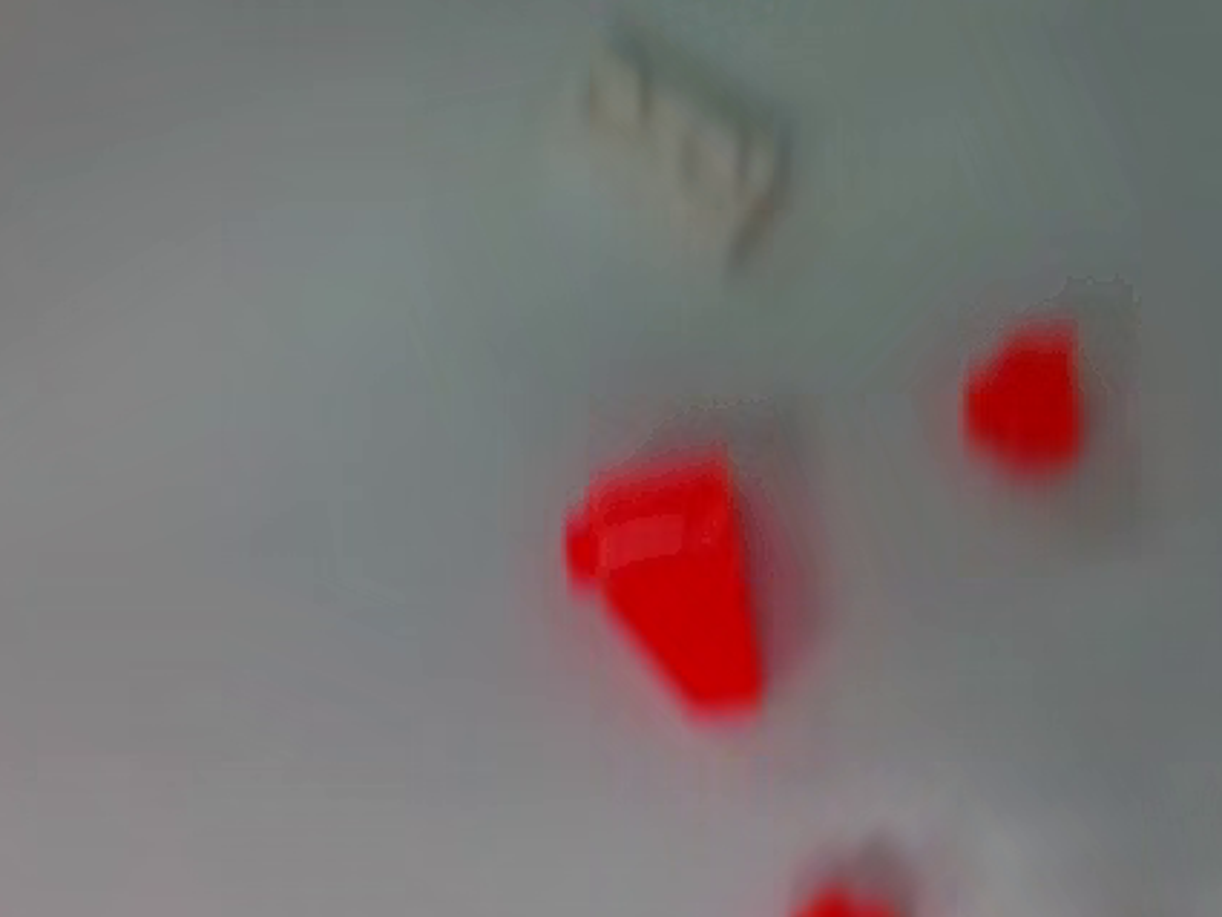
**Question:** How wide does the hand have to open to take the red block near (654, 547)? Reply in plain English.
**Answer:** Probably around 1.9 cm.

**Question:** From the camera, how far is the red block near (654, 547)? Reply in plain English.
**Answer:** The camera is 23.1 cm from the red block near (654, 547).

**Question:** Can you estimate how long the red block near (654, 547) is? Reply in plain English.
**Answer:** 3.0 cm or so.

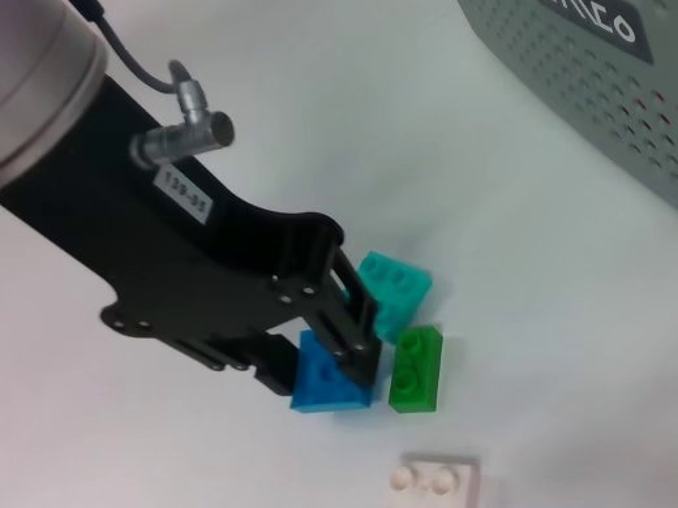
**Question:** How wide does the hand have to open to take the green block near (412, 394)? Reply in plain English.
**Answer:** Probably around 1.7 cm.

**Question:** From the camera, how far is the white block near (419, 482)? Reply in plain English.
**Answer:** The camera is 27.2 cm from the white block near (419, 482).

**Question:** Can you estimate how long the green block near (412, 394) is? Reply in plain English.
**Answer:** 3.2 cm or so.

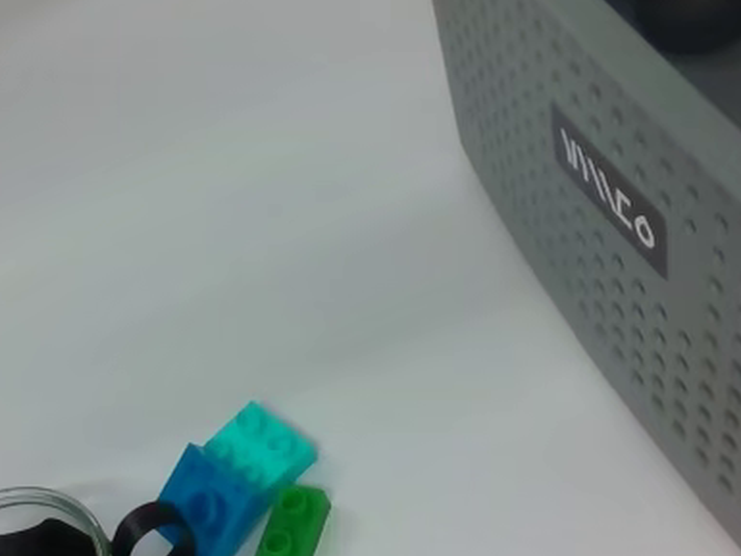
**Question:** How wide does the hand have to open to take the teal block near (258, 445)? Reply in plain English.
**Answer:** Probably around 3.2 cm.

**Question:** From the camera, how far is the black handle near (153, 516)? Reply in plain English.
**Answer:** The camera is 36.3 cm from the black handle near (153, 516).

